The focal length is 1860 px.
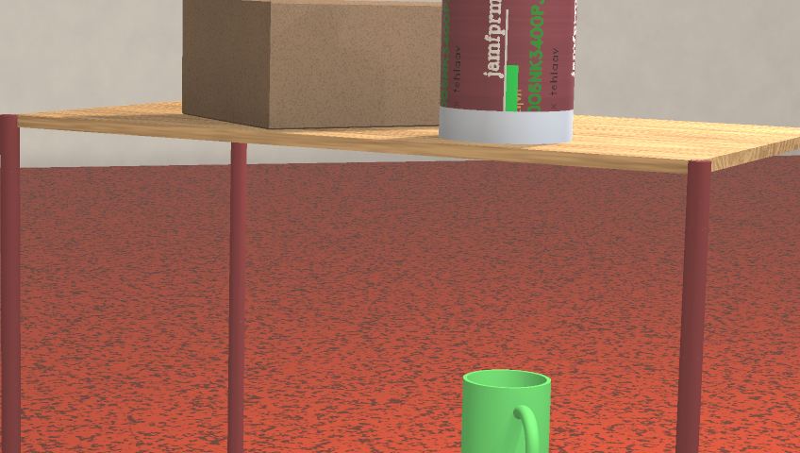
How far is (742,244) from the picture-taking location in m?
2.829

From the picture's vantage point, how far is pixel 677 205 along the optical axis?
10.906 feet

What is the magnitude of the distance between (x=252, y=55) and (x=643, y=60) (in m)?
3.351

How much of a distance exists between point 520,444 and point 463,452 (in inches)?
1.86

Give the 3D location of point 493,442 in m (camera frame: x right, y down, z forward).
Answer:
(0.069, 0.157, 1.362)

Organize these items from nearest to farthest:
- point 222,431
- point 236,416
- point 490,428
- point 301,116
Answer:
point 301,116, point 236,416, point 490,428, point 222,431

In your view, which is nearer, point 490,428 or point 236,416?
point 236,416

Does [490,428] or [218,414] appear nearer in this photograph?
[490,428]

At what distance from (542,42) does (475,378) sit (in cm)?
58.8

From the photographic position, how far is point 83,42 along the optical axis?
371.5 centimetres

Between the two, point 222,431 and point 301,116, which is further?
point 222,431

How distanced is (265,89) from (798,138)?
0.269m

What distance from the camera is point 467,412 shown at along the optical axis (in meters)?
1.376

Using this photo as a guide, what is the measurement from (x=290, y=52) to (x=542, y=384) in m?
0.530

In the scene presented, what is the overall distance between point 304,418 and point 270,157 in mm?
2277

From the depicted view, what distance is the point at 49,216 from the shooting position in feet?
9.741

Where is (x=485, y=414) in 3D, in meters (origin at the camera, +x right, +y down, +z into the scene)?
(0.062, 0.138, 1.362)

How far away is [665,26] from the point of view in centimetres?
420.8

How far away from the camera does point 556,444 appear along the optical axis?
157.2 cm

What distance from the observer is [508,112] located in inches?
33.67

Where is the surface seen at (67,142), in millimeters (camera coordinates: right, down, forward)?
(-665, -167, 3729)

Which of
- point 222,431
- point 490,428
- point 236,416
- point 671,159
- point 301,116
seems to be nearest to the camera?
point 671,159

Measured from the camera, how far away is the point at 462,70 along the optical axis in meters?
0.861
